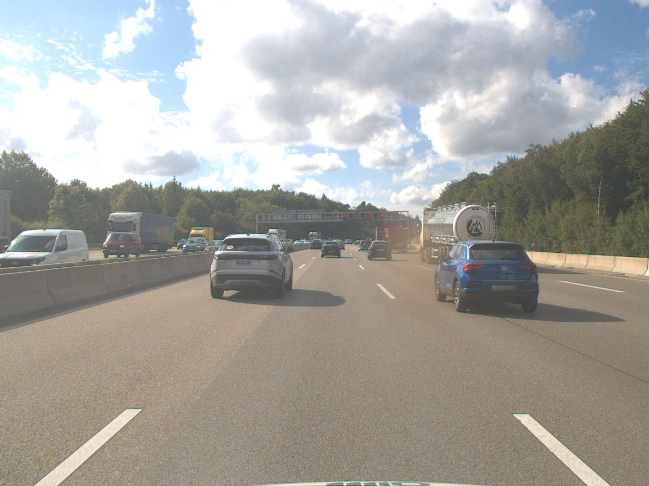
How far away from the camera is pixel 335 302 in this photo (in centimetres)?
1641

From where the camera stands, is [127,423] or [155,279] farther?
[155,279]

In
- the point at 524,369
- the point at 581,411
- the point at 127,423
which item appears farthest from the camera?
the point at 524,369

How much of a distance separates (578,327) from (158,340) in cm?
734

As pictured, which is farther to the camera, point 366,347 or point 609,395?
point 366,347

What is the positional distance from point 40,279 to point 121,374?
7.54 m

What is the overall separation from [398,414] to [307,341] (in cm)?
424

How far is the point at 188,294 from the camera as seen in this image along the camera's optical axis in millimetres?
18441

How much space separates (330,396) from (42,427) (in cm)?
260

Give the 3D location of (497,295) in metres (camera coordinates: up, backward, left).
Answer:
(-0.98, -12.67, -3.37)

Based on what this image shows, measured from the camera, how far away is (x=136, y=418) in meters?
5.70

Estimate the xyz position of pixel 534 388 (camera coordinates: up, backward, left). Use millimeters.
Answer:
(-1461, -6824, -2205)

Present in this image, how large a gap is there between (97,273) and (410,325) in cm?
945

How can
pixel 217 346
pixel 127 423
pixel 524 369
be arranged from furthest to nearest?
pixel 217 346, pixel 524 369, pixel 127 423

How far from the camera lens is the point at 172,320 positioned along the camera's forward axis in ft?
40.9

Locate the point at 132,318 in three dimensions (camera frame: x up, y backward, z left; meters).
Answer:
(-1.40, -12.79, 3.72)

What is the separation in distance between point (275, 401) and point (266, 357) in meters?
2.49

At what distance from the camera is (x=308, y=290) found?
20130mm

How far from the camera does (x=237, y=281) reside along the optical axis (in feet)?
49.4

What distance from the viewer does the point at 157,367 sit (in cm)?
795

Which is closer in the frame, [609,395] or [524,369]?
[609,395]

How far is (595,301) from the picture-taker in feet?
56.3

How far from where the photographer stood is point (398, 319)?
12934 millimetres
